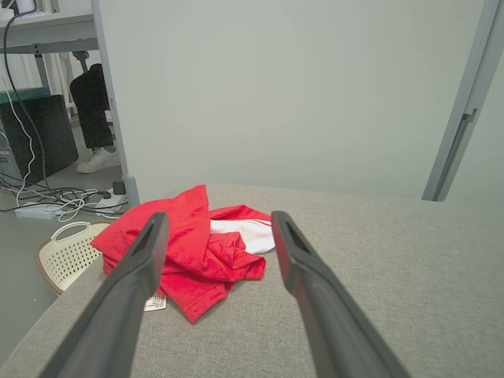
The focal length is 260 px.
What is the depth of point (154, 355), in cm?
22.4
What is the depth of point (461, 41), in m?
0.563
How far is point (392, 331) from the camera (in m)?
0.230
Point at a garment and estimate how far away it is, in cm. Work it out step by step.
Location: (87, 85)
Edges: (84, 72), (99, 147)
Apparent size = sqrt((99 - 84)**2 + (147 - 72)**2) = 76 px
True size ~ 46.5 cm
Distance from the camera = focal length * true size / apparent size = 260 * 46.5 / 76 = 159.1 cm
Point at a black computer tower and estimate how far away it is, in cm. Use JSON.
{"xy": [6, 140], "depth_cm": 135.5}
